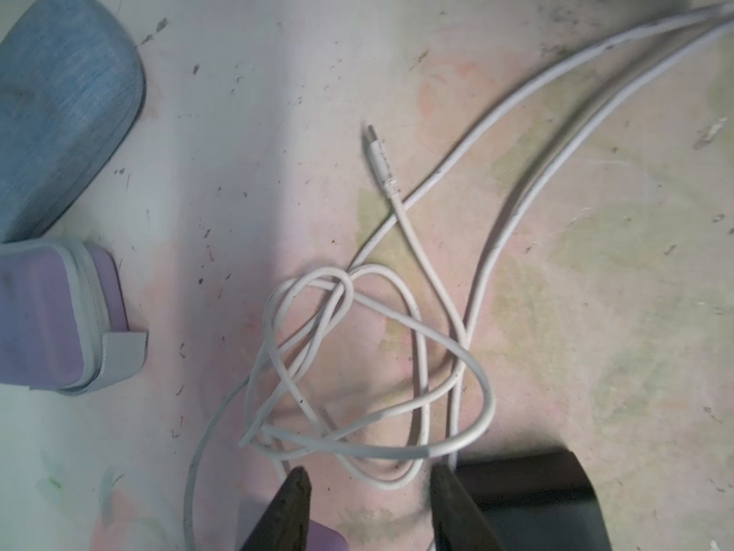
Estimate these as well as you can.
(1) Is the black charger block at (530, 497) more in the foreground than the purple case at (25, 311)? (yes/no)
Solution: Yes.
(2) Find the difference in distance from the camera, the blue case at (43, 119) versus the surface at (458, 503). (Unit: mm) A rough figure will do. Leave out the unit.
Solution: 90
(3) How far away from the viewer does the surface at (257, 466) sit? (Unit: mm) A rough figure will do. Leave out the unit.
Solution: 177
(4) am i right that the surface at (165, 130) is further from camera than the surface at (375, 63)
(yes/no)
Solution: Yes.
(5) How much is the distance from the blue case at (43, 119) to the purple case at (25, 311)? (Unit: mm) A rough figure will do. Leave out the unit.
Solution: 91
